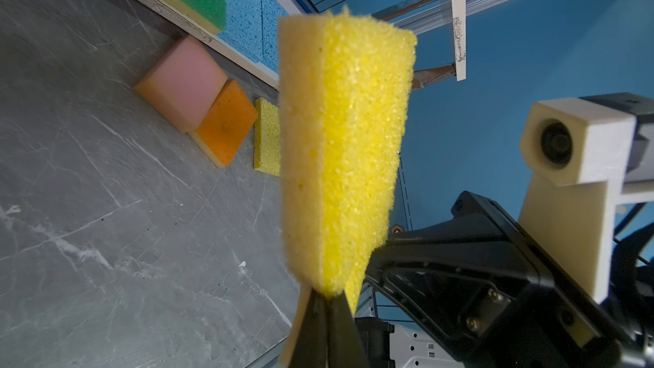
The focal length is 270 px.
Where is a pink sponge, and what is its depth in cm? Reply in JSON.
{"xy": [182, 84], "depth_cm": 32.0}
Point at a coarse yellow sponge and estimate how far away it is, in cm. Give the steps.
Location: (346, 59)
Endpoints: (311, 286), (350, 16)
Apparent size = sqrt((350 - 311)**2 + (286 - 16)**2) = 273 px
Real size ~ 7.4 cm
Distance = focal length * real size / apparent size = 270 * 7.4 / 273 = 7.3 cm
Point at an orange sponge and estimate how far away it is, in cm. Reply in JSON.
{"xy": [222, 132], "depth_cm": 37.4}
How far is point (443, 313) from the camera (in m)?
0.150
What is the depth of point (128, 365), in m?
0.249
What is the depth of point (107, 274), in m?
0.247
